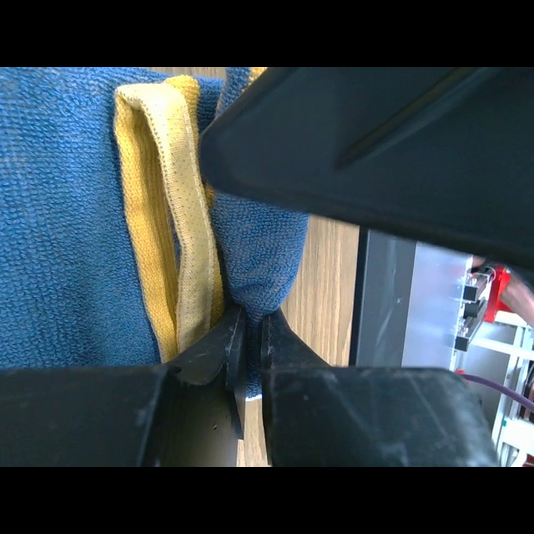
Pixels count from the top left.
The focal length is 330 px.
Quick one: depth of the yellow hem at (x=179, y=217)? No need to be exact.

Around 102 millimetres

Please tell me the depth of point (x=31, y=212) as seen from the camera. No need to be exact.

Around 86 millimetres

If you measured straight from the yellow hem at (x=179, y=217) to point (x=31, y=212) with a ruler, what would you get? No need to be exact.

Around 39 millimetres

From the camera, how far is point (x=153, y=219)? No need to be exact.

Around 110 millimetres

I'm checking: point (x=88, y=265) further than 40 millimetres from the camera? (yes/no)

Yes

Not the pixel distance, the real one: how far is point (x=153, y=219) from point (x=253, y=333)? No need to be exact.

Around 56 millimetres

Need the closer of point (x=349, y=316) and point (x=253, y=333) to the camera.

Point (x=253, y=333)

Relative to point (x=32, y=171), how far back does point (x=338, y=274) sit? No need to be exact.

Around 156 millimetres

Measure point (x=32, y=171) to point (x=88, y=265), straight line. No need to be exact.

Around 29 millimetres

